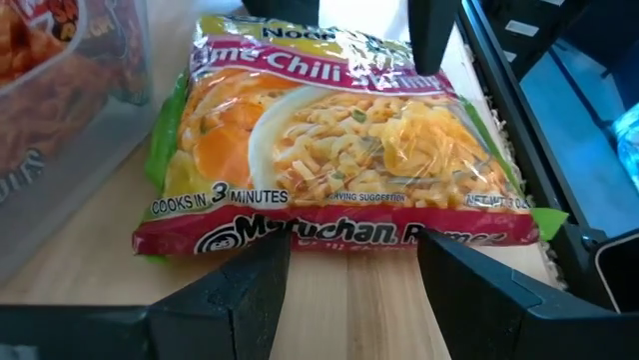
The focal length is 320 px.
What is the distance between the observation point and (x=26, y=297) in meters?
0.091

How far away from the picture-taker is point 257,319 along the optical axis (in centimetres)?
7.3

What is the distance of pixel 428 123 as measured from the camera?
115mm

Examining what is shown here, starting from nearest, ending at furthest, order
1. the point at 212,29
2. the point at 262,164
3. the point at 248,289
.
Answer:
the point at 248,289 < the point at 262,164 < the point at 212,29

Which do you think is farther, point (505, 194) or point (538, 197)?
point (538, 197)

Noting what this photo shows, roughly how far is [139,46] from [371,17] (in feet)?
0.597

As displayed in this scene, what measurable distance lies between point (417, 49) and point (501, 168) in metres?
0.055

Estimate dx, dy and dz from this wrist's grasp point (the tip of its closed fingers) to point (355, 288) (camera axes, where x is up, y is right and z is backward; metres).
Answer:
(-0.018, 0.002, -0.006)

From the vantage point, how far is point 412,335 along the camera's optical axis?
111 mm

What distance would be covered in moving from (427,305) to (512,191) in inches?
2.05

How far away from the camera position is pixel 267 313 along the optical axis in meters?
0.081

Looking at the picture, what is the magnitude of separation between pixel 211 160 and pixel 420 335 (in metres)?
0.091

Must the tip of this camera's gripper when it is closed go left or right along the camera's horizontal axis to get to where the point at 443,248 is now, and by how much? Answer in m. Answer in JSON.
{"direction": "right", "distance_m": 0.022}

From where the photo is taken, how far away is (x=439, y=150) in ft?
0.365

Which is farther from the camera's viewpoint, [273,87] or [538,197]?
[538,197]

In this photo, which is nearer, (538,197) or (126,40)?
(126,40)

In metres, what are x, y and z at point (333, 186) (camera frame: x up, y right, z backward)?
(-0.001, 0.003, -0.098)

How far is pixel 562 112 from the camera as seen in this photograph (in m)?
1.784

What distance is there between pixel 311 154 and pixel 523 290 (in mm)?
64

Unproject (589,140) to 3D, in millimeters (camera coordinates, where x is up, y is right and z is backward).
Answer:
(226, 1404, -1681)

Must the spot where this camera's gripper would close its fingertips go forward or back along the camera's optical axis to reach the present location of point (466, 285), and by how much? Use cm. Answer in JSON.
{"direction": "back", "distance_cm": 3.5}

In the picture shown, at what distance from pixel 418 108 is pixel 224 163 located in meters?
0.072

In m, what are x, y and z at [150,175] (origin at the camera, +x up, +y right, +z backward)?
(0.003, -0.062, -0.115)

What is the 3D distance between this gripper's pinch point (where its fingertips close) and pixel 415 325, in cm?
3.8

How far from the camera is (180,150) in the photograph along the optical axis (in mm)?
99

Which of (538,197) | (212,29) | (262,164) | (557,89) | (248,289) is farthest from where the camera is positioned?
(557,89)

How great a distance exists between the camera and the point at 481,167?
11.5 cm
